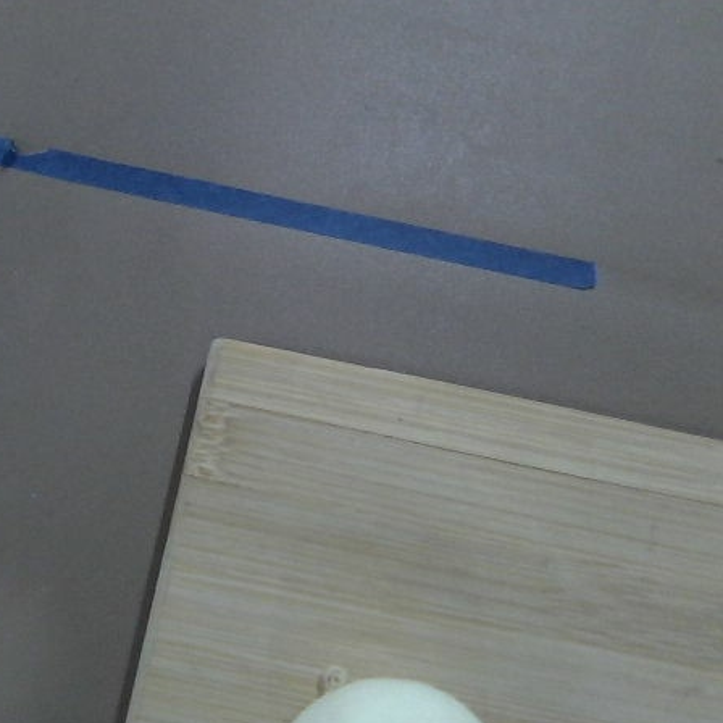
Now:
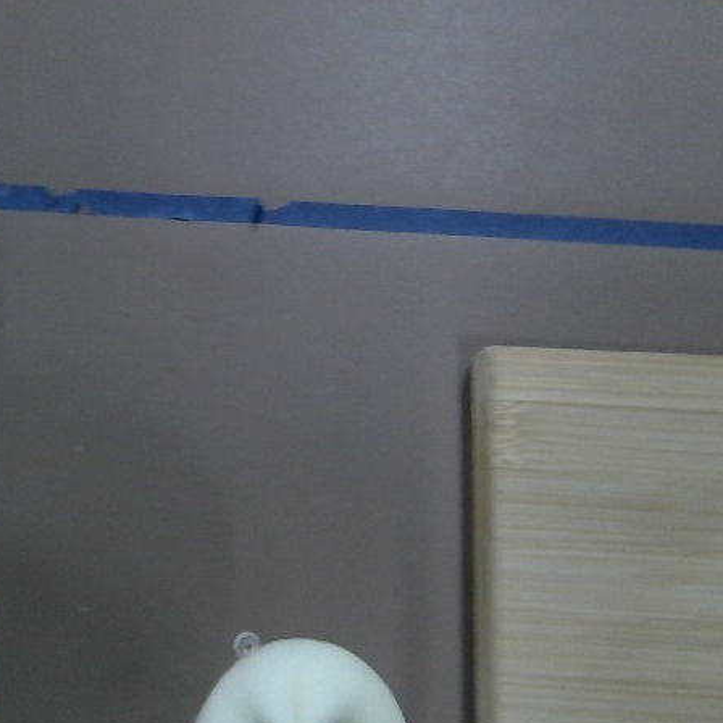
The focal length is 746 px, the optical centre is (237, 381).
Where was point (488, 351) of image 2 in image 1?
[216, 343]
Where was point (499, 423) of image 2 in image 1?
[207, 426]
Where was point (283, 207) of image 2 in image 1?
[40, 154]
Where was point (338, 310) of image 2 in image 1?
[72, 275]
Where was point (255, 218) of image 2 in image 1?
[6, 162]
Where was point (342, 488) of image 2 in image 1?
[30, 473]
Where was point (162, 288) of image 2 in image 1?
out of view
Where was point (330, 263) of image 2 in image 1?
[75, 223]
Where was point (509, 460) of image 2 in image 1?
[207, 470]
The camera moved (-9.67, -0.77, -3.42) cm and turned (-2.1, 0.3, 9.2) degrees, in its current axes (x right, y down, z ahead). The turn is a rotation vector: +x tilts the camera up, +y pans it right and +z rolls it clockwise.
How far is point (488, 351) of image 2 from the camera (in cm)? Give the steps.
In image 1: (216, 343)
Lens distortion: small
With the camera's turn undone = (216, 343) rotated by (2.1, -0.3, -9.2) degrees = (204, 320)
Parallax in x = 204 - 488 = -284 px
Pixels from centre = 204 - 237 = -33 px
Depth = (focal length * move right - pixels from centre * move ahead) / parallax = (746 * (-9.67) - (-33) * (-3.42)) / (-284) = (-7213.82 - 112.86) / (-284) = -7326.68 / (-284) = 25.8 cm
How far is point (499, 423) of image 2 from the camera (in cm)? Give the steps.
In image 1: (207, 426)
Lens distortion: small
With the camera's turn undone = (207, 426) rotated by (2.1, -0.3, -9.2) degrees = (209, 403)
Parallax in x = 209 - 499 = -290 px
Pixels from centre = 209 - 237 = -28 px
Depth = (focal length * move right - pixels from centre * move ahead) / parallax = (746 * (-9.67) - (-28) * (-3.42)) / (-290) = (-7213.82 - 95.76) / (-290) = -7309.58 / (-290) = 25.2 cm
